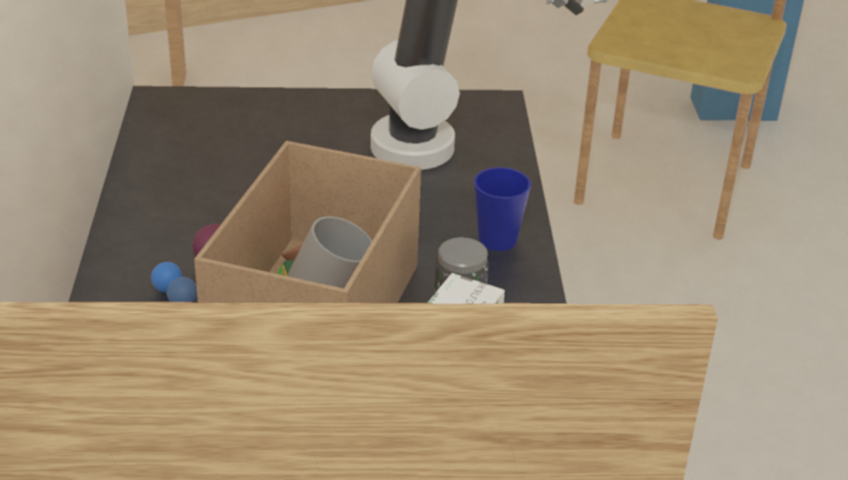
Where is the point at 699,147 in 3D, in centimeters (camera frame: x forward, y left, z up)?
(375.0, -79.9, 26.8)

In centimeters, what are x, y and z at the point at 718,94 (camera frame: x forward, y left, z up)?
(382.5, -87.1, 43.0)

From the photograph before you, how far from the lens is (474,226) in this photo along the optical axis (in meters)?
1.973

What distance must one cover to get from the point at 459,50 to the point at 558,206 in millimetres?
925

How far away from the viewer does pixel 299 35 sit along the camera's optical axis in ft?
13.923

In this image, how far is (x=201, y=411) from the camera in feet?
3.733

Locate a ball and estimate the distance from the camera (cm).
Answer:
(165, 275), 178.7 cm

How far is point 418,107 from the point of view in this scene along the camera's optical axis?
2035 mm

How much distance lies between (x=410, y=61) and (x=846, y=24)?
288.3 centimetres

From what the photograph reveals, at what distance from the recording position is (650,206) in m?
3.490

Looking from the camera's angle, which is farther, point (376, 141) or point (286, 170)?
point (376, 141)

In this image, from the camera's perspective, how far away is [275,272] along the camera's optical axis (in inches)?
73.10

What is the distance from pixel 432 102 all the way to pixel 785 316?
4.709 feet

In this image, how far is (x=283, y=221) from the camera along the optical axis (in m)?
1.872

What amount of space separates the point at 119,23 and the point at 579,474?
129.8cm

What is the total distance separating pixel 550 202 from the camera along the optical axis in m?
3.489

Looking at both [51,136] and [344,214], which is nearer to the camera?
[51,136]

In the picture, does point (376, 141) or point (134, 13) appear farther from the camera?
point (134, 13)
